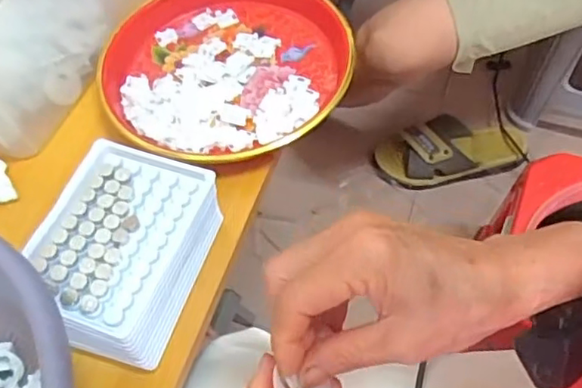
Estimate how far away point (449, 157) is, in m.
1.02
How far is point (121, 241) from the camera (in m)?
0.39
